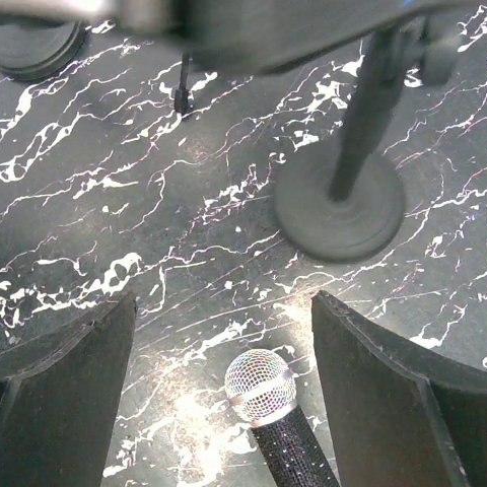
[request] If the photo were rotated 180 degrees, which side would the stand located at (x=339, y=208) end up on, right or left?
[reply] left
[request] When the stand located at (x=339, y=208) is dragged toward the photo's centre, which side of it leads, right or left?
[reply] left
